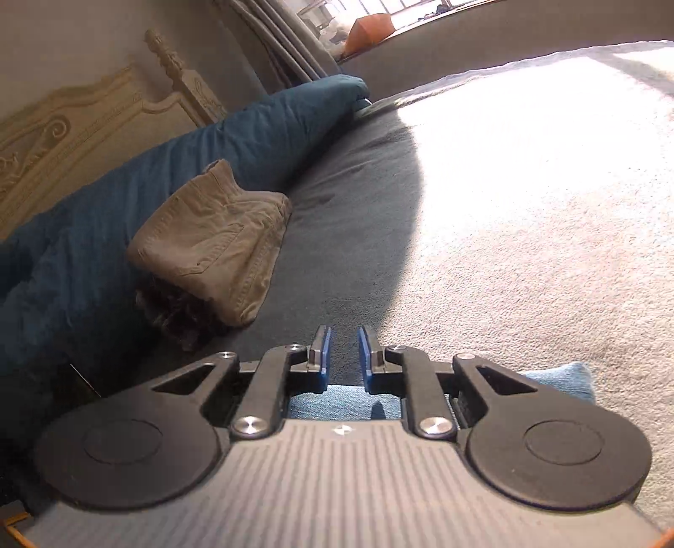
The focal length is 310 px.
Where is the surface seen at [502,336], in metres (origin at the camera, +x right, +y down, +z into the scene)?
(0.107, 0.050, 0.189)

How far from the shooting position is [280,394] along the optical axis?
70 millimetres

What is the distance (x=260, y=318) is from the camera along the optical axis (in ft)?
1.211

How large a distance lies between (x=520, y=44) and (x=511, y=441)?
1.374 metres

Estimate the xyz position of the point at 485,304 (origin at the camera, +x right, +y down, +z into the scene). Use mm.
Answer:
(105, 31, 214)

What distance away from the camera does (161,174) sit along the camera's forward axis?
21.75 inches

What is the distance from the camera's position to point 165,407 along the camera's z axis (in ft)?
0.182

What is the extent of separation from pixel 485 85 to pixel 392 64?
2.913 feet

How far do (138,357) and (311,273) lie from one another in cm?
36.2

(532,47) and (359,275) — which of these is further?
(532,47)

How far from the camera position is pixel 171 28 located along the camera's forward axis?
97.4cm

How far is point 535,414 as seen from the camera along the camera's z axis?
5.4 centimetres

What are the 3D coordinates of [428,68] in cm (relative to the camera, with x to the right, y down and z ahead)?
(36.9, -83.6, 114.0)

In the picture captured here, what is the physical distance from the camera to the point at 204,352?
0.384m

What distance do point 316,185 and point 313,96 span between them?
25.4cm

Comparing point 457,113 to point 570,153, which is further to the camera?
point 457,113

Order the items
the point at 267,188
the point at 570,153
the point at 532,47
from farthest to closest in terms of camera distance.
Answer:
the point at 532,47, the point at 267,188, the point at 570,153

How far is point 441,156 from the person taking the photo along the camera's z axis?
0.404 meters

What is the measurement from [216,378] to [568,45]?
1415mm

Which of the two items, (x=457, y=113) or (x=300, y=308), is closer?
(x=300, y=308)

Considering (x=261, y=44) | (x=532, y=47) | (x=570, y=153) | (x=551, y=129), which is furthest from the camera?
(x=261, y=44)

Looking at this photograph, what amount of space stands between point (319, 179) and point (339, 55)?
44.56 inches

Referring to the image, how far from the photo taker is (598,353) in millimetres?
138
